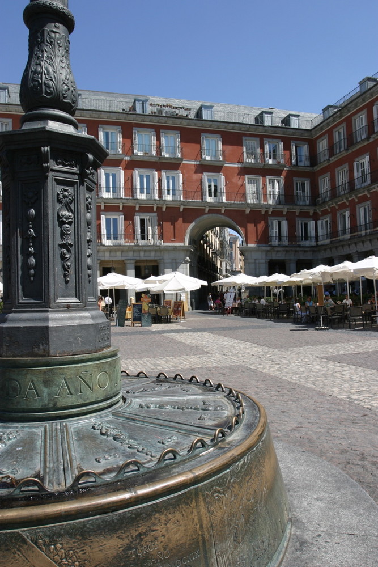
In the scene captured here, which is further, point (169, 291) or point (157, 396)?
point (169, 291)

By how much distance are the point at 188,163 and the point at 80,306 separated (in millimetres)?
33723

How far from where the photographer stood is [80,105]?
3522 centimetres

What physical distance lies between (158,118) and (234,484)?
35024 mm

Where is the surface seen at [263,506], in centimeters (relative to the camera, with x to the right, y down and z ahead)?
(40, 119, 228)

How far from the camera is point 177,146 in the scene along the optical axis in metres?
34.7

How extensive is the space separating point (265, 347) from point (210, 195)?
25.9m

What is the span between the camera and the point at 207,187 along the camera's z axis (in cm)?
3553

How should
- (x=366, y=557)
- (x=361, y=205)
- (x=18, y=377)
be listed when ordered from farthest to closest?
(x=361, y=205) → (x=18, y=377) → (x=366, y=557)

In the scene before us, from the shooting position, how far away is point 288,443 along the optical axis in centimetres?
411

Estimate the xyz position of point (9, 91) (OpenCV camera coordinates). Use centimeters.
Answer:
(-1441, -1543, 3409)

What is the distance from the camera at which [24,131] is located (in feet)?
9.35

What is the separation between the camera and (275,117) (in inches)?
1629

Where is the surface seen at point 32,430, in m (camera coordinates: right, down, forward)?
(-0.95, 0.89, 2.58)

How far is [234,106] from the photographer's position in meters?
42.1

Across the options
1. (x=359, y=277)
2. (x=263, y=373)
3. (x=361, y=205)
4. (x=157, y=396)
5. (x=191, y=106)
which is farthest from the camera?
(x=191, y=106)

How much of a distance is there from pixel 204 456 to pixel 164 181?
1326 inches

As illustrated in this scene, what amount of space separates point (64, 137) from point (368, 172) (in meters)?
32.3

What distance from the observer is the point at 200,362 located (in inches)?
359

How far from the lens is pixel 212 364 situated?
29.1ft

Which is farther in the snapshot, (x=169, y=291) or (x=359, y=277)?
(x=169, y=291)

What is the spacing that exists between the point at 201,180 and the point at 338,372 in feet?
97.4

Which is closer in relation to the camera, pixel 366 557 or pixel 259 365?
pixel 366 557
